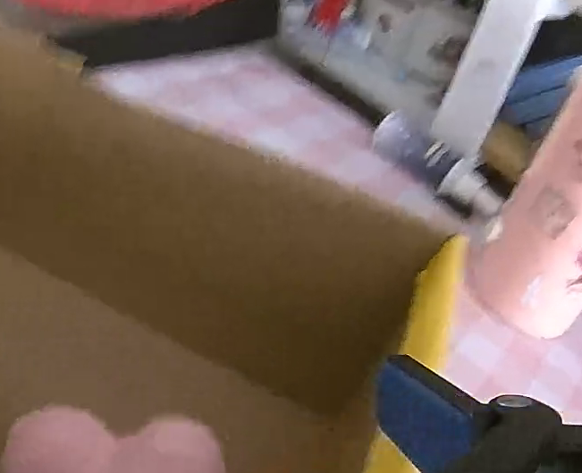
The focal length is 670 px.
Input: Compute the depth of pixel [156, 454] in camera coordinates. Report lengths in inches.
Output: 7.9
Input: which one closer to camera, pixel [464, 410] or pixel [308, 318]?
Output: pixel [464, 410]
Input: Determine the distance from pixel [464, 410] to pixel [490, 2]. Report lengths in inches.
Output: 17.3
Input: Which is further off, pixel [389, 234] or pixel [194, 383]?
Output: pixel [194, 383]
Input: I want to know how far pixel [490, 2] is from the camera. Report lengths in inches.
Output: 18.6
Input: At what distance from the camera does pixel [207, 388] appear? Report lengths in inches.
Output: 11.9
